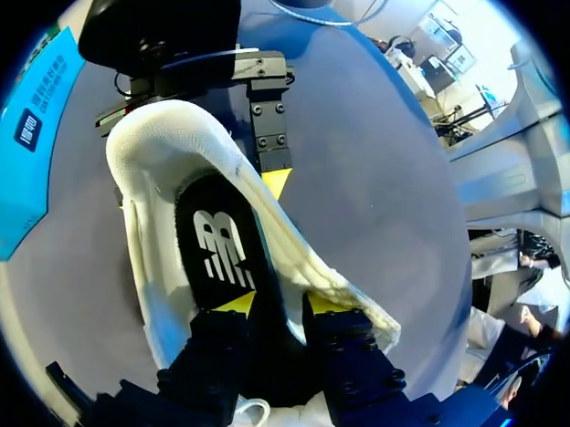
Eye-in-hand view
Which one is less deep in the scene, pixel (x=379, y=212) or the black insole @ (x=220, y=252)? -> black insole @ (x=220, y=252)
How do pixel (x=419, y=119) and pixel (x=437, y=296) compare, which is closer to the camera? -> pixel (x=437, y=296)
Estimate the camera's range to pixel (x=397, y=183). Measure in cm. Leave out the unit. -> 21.1
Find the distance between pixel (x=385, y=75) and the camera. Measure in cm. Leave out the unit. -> 25.6
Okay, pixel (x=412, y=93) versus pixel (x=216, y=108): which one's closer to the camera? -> pixel (x=216, y=108)
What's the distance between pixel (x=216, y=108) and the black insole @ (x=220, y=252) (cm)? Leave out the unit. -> 14.9
